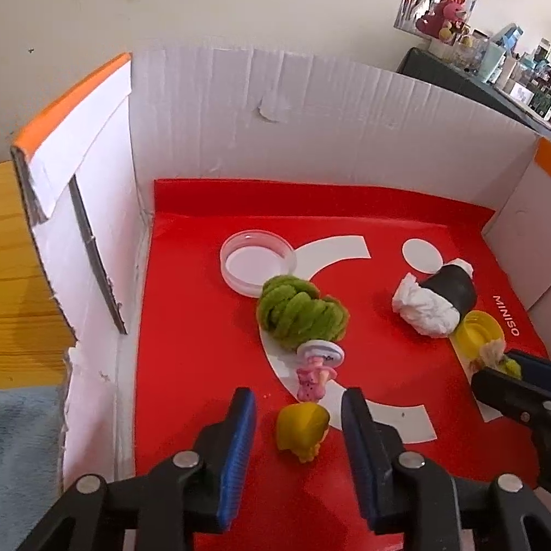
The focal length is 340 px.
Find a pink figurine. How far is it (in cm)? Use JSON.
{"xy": [318, 370], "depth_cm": 13.7}
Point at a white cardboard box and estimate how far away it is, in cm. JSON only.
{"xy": [324, 108], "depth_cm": 16.3}
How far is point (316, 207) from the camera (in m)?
0.214
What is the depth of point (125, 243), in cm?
14.8
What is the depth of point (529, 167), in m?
0.197
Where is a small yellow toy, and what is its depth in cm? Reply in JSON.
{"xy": [302, 430], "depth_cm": 12.1}
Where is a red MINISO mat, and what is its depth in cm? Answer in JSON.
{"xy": [199, 370], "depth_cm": 14.6}
